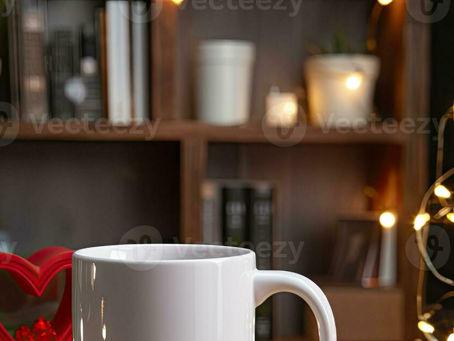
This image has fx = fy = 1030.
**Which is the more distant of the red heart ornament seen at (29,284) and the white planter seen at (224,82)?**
the white planter

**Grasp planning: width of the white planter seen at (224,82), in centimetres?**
7.7 centimetres

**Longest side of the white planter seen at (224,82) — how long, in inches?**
4.7 inches

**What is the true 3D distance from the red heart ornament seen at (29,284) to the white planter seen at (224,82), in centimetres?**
83.5 centimetres

